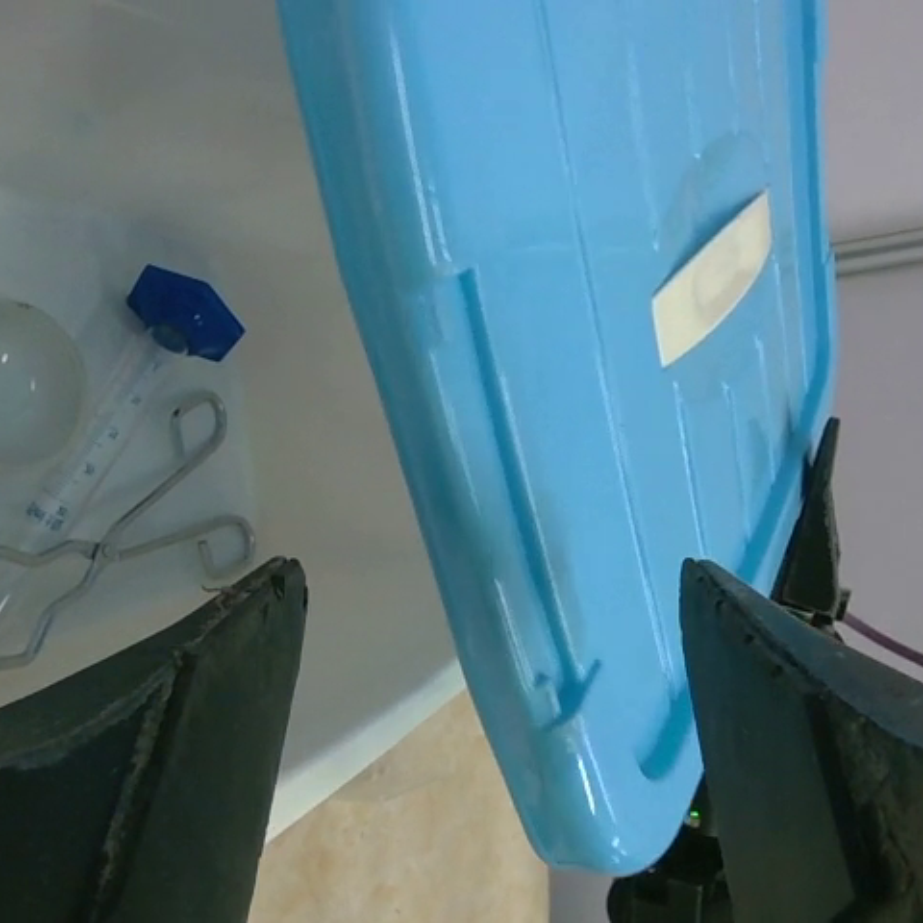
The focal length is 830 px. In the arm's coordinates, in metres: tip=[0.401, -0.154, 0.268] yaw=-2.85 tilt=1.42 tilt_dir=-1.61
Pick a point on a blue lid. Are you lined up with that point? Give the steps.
Blue lid: pixel (568, 145)
Where the gripper would land if it went straight down: (468, 571)
Error right in the picture ≈ 0.003 m
Error up in the picture ≈ 0.089 m
Picture right, in the arm's axes = (cos(yaw), sin(yaw)) = (cos(-2.85), sin(-2.85)) = (-0.958, -0.287)
Picture up, in the arm's axes = (-sin(yaw), cos(yaw)) = (0.287, -0.958)
Move = error right * picture right + error up * picture up = 0.003 * (-0.958, -0.287) + 0.089 * (0.287, -0.958) = (0.023, -0.086) m
Target = tip + move = (0.401, -0.154) + (0.023, -0.086) = (0.424, -0.240) m
Length of the move = sqrt(0.023^2 + (-0.086)^2) = 0.089 m
Lined up (within 0.02 m)? 0.089 >= 0.02, so no
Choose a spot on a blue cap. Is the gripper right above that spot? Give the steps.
Blue cap: pixel (183, 312)
Where the gripper would land if it went straight down: (468, 571)
Error right in the picture ≈ 0.125 m, after correcting for the viewing angle (in raw pixels, the point is left of the landing spot)
Error up in the picture ≈ 0.170 m
Picture right, in the arm's axes = (cos(yaw), sin(yaw)) = (cos(-2.85), sin(-2.85)) = (-0.958, -0.287)
Picture up, in the arm's axes = (-sin(yaw), cos(yaw)) = (0.287, -0.958)
Move = error right * picture right + error up * picture up = 0.125 * (-0.958, -0.287) + 0.170 * (0.287, -0.958) = (-0.071, -0.199) m
Target = tip + move = (0.401, -0.154) + (-0.071, -0.199) = (0.330, -0.353) m
Length of the move = sqrt((-0.071)^2 + (-0.199)^2) = 0.211 m
Lined up (within 0.02 m)? 0.211 >= 0.02, so no
